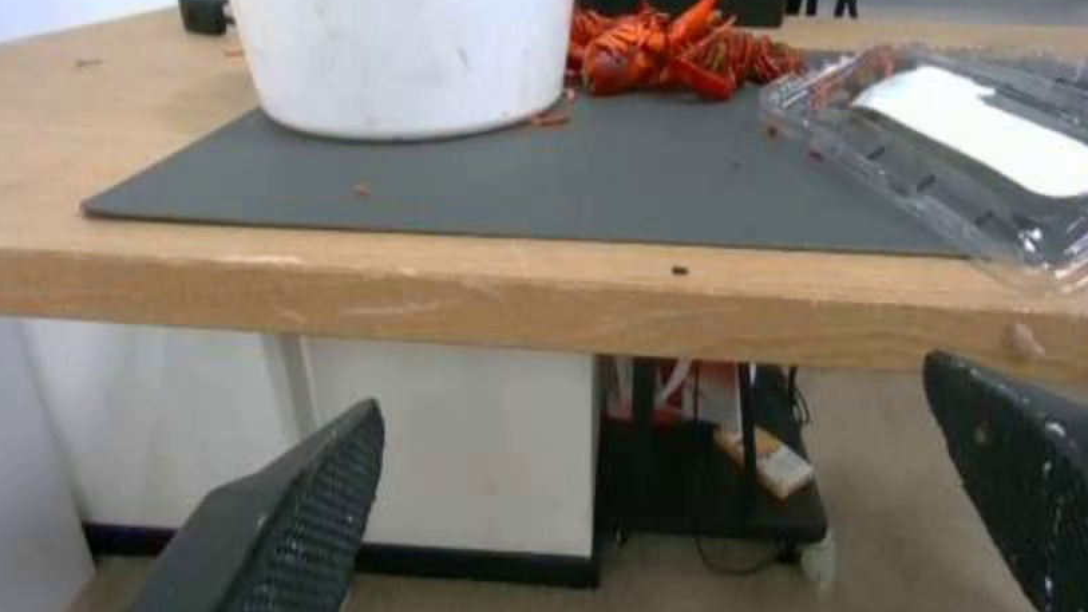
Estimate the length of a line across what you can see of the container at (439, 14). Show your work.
Physical size ≈ 18.1 cm
Edge pixels: (234, 14), (570, 14)
Apparent size = 570 - 234 = 336 px
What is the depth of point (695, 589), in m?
1.185
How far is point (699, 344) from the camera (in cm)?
23.6
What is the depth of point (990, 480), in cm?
10.0
